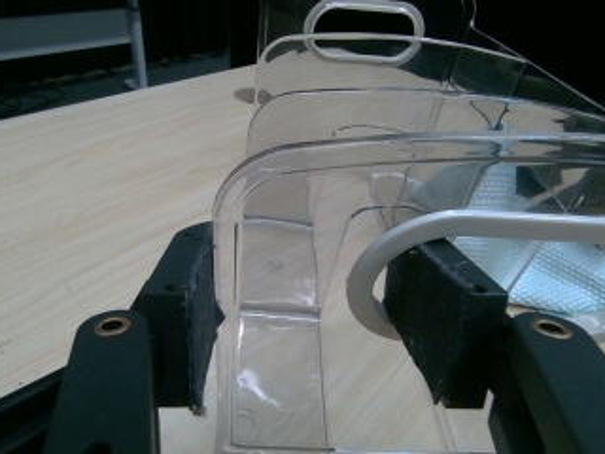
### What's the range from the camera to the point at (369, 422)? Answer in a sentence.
The distance between the camera and the point at (369, 422) comes out to 18.9 cm.

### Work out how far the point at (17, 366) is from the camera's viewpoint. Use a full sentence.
In camera coordinates, the point at (17, 366) has a depth of 18.2 cm.

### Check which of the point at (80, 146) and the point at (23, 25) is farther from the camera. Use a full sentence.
Measured from the camera, the farther of the point at (80, 146) and the point at (23, 25) is the point at (23, 25).

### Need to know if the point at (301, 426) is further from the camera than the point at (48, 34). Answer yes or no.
no

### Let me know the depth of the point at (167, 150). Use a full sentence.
In camera coordinates, the point at (167, 150) has a depth of 35.4 cm.

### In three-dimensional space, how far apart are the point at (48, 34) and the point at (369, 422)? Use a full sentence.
The distance separating the point at (48, 34) and the point at (369, 422) is roughly 202.6 cm.

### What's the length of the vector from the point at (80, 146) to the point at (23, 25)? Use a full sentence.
distance from the point at (80, 146) to the point at (23, 25) is roughly 169.8 cm

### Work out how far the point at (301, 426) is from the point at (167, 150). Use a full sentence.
The segment joining the point at (301, 426) and the point at (167, 150) has a length of 26.1 cm.

